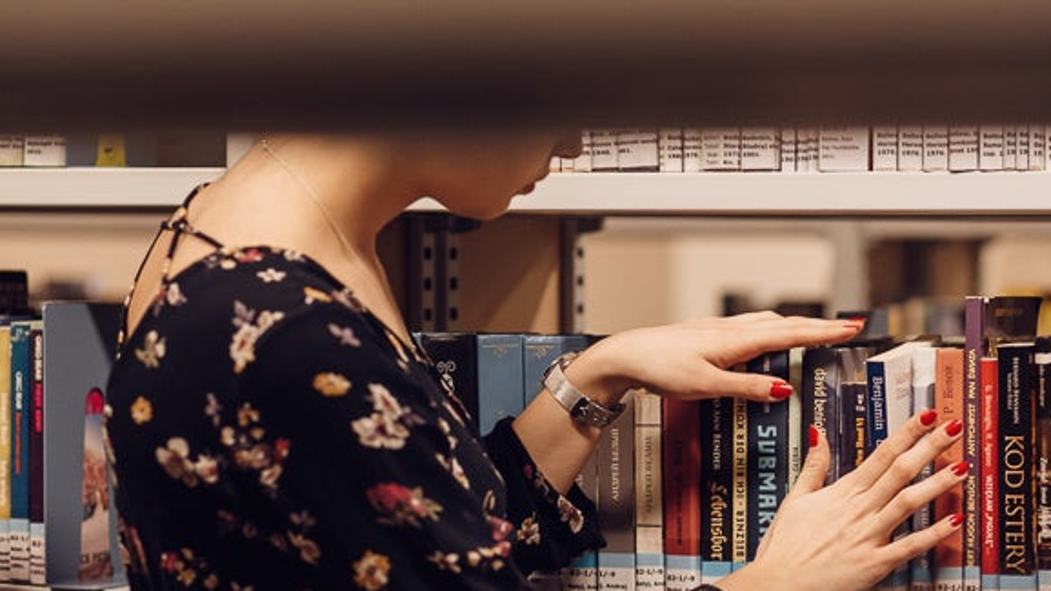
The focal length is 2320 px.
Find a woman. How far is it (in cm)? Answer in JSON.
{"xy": [391, 475], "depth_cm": 139.4}
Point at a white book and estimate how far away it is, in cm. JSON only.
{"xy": [648, 499], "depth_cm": 187.5}
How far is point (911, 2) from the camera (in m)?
0.726
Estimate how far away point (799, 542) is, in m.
1.590
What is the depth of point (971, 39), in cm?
72.9
